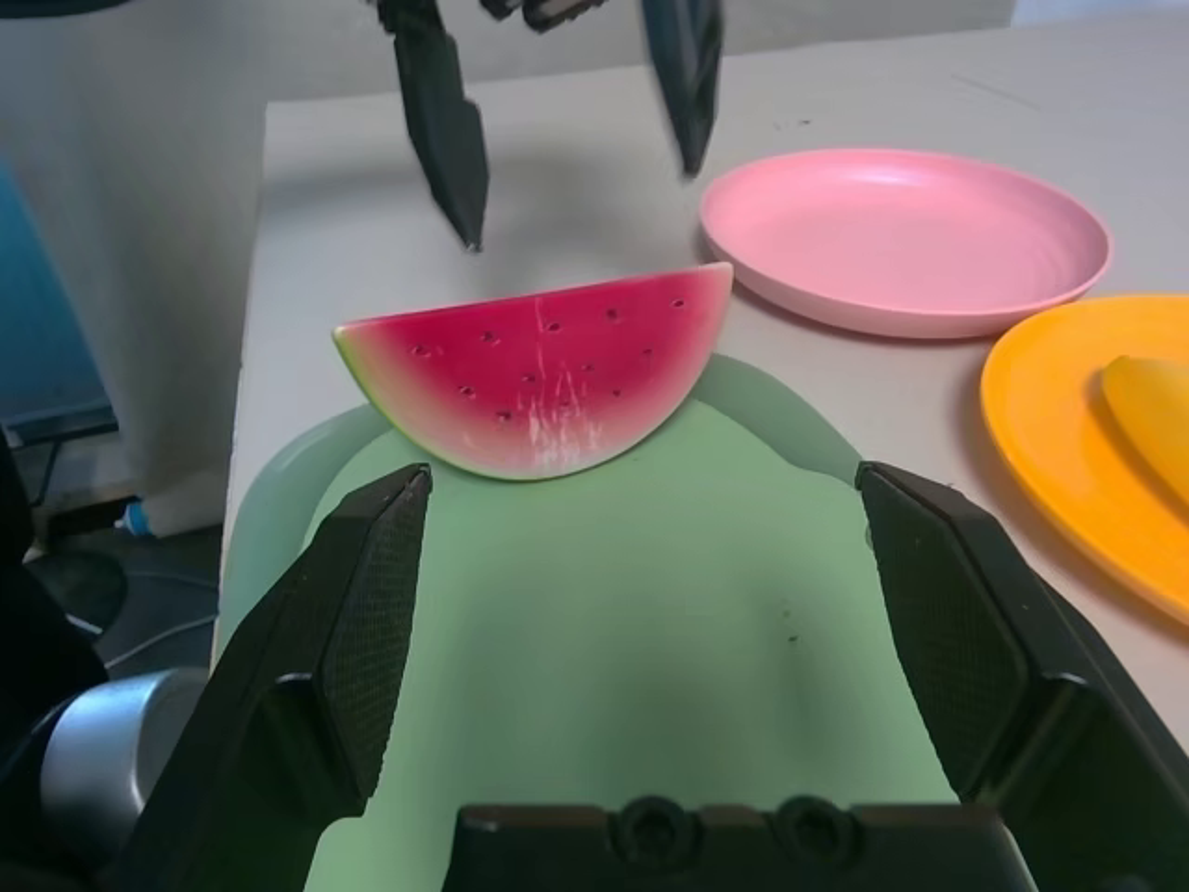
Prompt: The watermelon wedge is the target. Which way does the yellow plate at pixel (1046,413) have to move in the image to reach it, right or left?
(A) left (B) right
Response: (A) left

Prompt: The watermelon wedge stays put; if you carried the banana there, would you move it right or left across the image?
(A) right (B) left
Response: (B) left

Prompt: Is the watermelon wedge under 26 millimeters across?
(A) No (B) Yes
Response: (A) No

